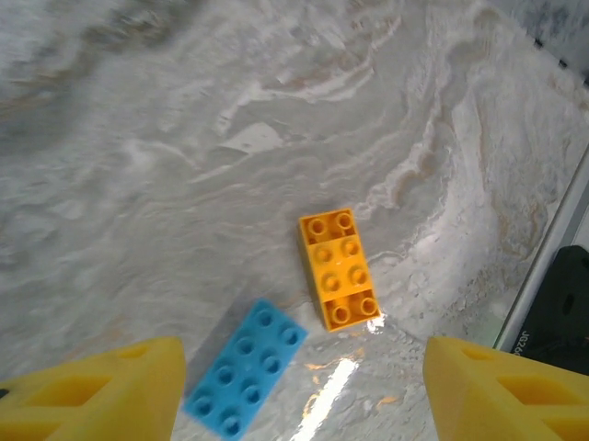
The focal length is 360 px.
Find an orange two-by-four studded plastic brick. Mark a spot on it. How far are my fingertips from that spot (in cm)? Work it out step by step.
Where the fingertips would meet: pixel (304, 356), depth ≈ 9.3 cm
Orange two-by-four studded plastic brick: pixel (340, 268), depth ≈ 19.8 cm
Forward = object depth - fingertip depth = 19.8 - 9.3 = 10.5 cm
Right of the fingertips ≈ 2.1 cm
Down from the fingertips ≈ -0.9 cm
Straight-line distance = √(forward² + right² + down²) = √(10.5² + 2.1² + (-0.9)²) = 10.7 cm
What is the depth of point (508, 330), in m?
0.236
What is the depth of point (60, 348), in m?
0.177
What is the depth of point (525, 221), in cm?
25.9
